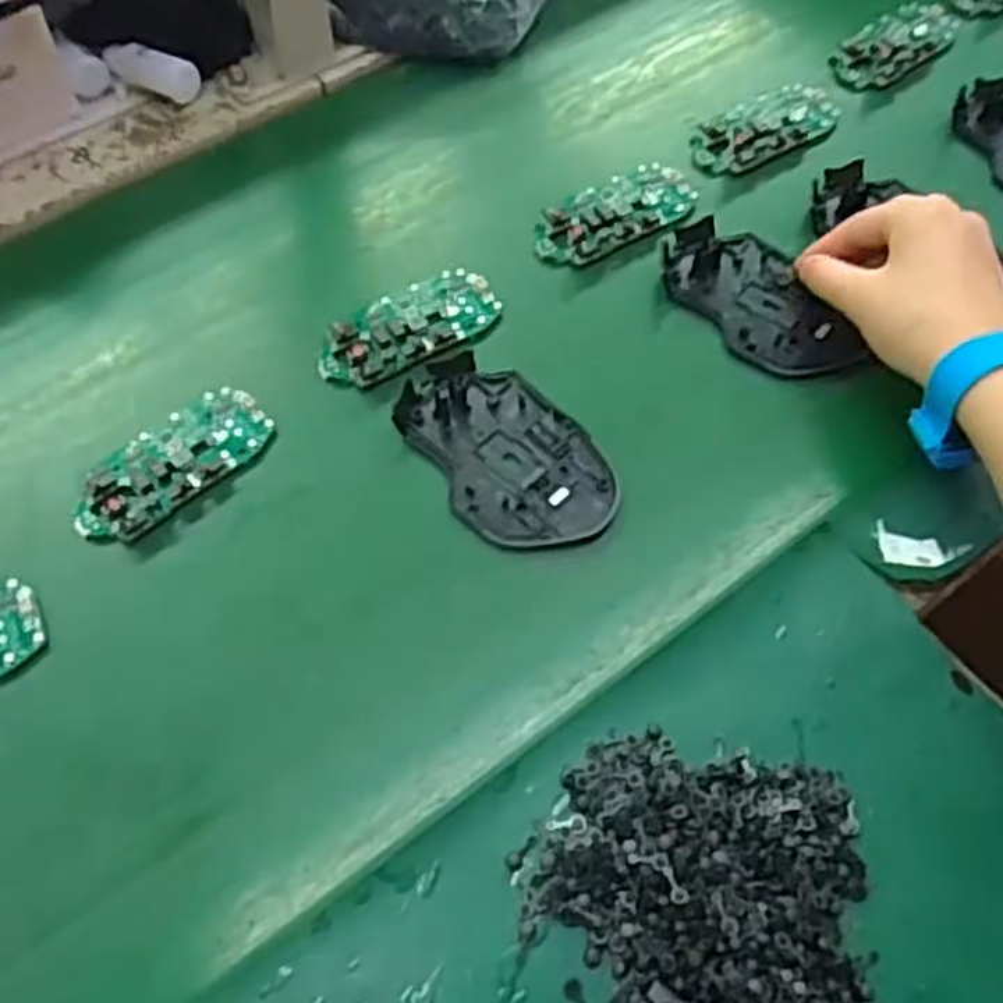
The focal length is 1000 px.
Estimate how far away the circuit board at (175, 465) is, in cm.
47.2
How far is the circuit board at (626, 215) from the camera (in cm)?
56.2
